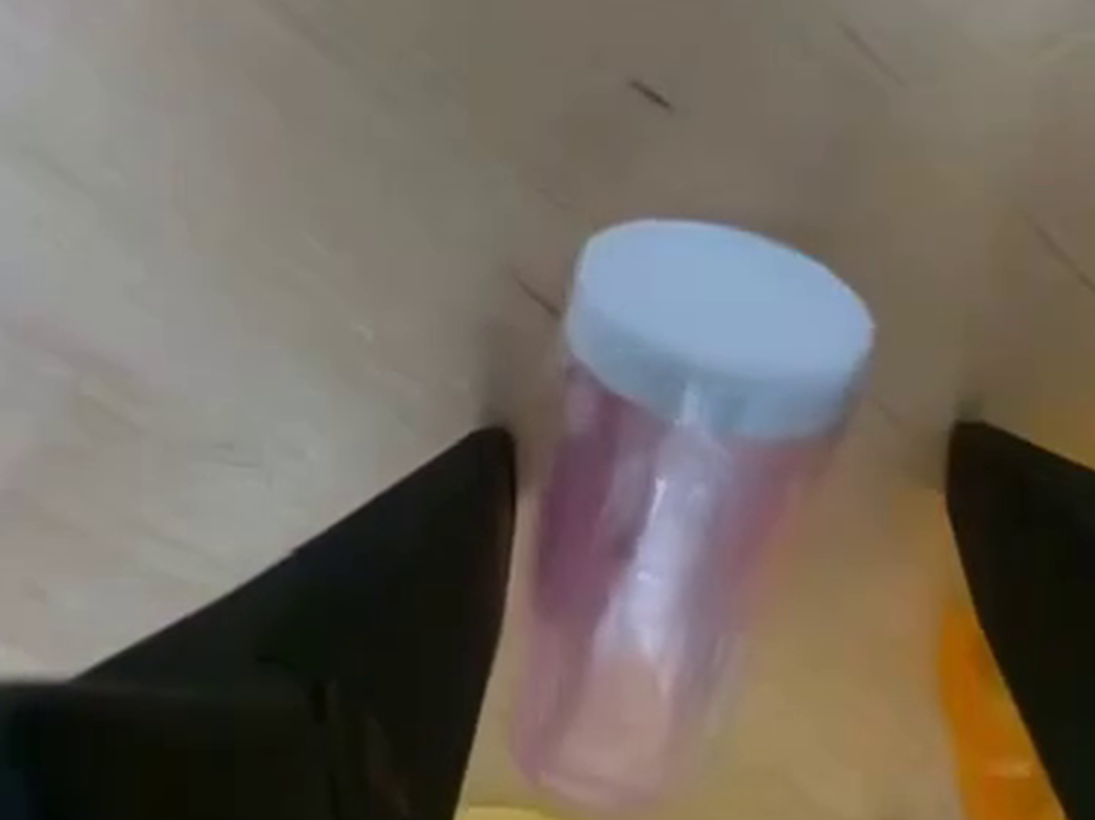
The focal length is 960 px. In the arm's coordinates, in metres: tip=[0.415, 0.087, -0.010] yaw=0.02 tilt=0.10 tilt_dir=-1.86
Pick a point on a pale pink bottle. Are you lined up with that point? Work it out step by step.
Pale pink bottle: at (671, 531)
Where the gripper would land: (745, 478)
Offset right in the image ~ -0.008 m
Offset up in the image ~ -0.001 m
Image right, in the arm's axes = (cos(yaw), sin(yaw)) = (cos(0.02), sin(0.02)) = (1.000, 0.020)
Image up, in the arm's axes = (-sin(yaw), cos(yaw)) = (-0.020, 1.000)
Move = offset right * image right + offset up * image up = -0.008 * (1.000, 0.020) + (-0.001) * (-0.020, 1.000) = (-0.008, -0.001) m
Target = tip + move = (0.415, 0.087) + (-0.008, -0.001) = (0.407, 0.086) m
Distance to move = sqrt((-0.008)**2 + (-0.001)**2) = 0.008 m
Lined up (within 0.02 m)? 0.008 < 0.02, so yes
